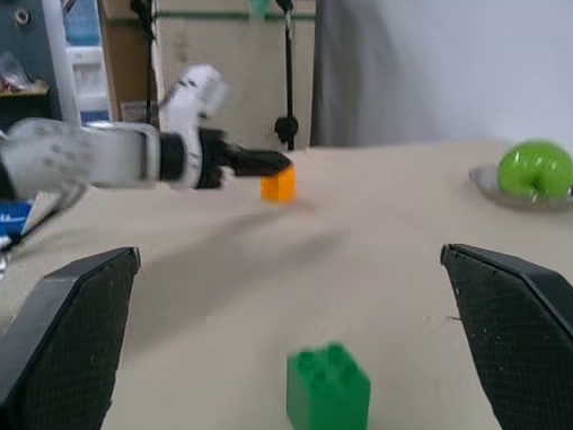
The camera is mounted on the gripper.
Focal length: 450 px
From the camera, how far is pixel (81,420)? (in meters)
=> It's 0.070 meters away.
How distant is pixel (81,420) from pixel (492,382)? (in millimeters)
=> About 73 millimeters, straight-line.
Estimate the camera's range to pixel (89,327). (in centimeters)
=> I'd estimate 7.4 centimeters.
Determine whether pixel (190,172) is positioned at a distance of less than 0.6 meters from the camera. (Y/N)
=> Y
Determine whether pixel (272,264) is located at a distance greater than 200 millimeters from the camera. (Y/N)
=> Y
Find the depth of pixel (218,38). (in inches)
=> Pixel (218,38) sits about 40.6 inches away.
